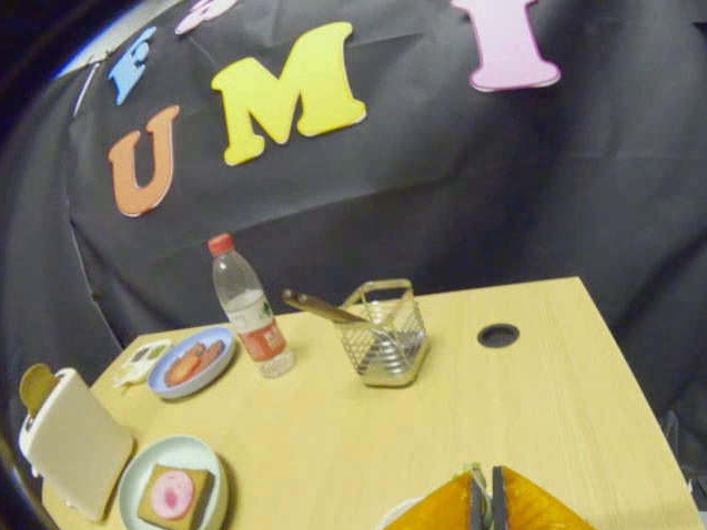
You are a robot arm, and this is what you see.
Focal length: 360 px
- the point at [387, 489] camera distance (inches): 10
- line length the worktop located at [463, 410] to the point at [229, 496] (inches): 12
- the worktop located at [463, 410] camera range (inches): 13
